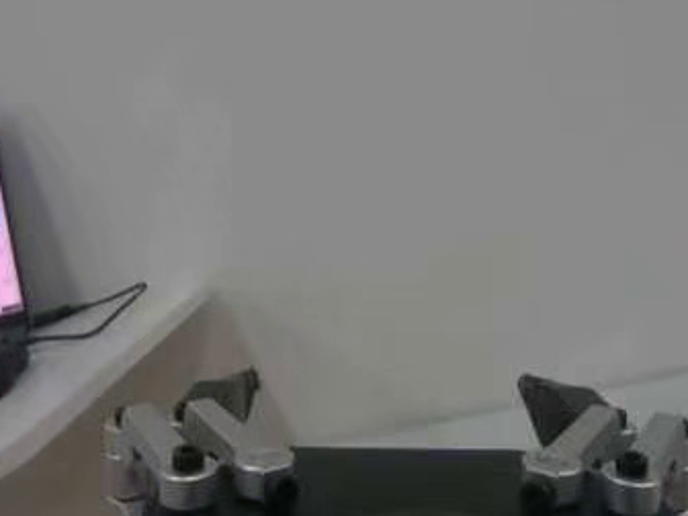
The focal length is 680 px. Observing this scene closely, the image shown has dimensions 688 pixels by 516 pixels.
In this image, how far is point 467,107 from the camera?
62.7 centimetres

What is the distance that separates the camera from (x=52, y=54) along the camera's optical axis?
70.3 centimetres

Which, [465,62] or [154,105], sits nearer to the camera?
[465,62]

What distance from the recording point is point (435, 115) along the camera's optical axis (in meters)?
0.64

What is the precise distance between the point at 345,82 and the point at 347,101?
0.02m

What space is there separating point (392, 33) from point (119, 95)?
11.40 inches

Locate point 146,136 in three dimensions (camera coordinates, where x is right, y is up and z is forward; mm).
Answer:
(-205, 127, 701)

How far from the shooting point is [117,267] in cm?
74.4

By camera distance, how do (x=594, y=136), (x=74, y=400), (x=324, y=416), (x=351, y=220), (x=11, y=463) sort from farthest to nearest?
(x=324, y=416)
(x=351, y=220)
(x=594, y=136)
(x=74, y=400)
(x=11, y=463)

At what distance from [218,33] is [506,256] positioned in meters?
0.36

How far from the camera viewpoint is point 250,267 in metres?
0.71

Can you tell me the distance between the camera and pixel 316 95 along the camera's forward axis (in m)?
0.66

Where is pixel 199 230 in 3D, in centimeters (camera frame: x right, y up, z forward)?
(-15.1, 3.0, 71.3)

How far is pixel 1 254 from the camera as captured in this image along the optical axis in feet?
2.33

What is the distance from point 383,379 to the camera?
0.71 m

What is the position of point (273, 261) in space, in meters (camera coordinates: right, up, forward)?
(-0.072, -0.002, 0.703)

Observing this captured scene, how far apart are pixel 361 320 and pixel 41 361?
0.30m

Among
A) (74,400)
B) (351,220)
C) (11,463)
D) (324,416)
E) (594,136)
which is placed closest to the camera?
(11,463)

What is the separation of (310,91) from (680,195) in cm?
36.1

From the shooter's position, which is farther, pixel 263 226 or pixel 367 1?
pixel 263 226

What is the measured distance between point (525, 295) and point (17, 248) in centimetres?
52.2

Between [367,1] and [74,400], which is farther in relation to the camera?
[367,1]

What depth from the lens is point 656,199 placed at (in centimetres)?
61.1
